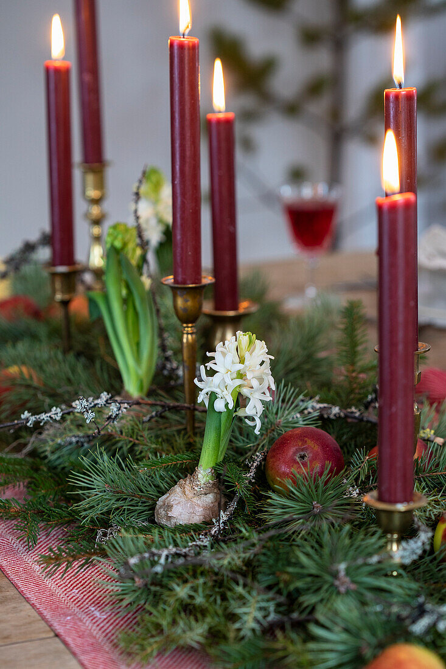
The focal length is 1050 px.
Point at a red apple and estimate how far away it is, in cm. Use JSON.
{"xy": [302, 455], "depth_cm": 74.4}
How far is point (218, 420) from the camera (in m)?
0.72
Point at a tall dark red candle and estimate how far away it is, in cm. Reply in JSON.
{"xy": [406, 145], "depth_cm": 72.7}
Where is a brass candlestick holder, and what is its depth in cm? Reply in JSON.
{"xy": [190, 333], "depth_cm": 84.6}
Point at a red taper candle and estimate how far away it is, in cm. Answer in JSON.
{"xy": [395, 335], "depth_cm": 62.6}
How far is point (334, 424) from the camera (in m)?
0.87
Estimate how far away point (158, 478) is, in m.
0.76
